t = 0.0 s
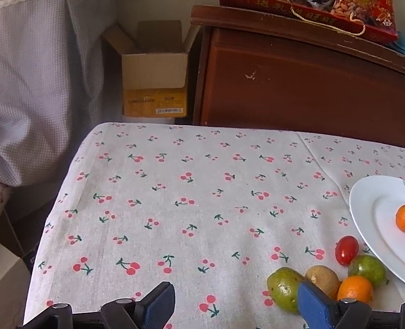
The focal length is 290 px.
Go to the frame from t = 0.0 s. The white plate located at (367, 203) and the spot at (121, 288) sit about 262 millimetres from each other.
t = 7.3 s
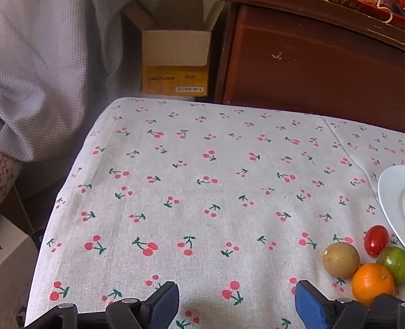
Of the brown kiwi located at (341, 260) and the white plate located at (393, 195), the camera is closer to the brown kiwi.
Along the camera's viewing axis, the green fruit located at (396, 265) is 169 millimetres out.
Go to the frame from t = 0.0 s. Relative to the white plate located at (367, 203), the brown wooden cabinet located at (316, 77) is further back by 126 millimetres.
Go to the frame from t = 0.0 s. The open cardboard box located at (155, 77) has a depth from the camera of 533 millimetres.
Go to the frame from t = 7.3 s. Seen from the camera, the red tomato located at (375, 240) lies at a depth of 198 millimetres.
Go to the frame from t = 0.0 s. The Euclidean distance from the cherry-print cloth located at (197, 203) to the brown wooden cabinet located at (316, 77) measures 279 millimetres.
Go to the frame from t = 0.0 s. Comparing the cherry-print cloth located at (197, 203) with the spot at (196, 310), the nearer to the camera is the spot at (196, 310).
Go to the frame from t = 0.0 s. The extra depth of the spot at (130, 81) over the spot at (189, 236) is 295 millimetres.
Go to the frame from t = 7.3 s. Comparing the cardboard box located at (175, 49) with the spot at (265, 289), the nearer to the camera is the spot at (265, 289).
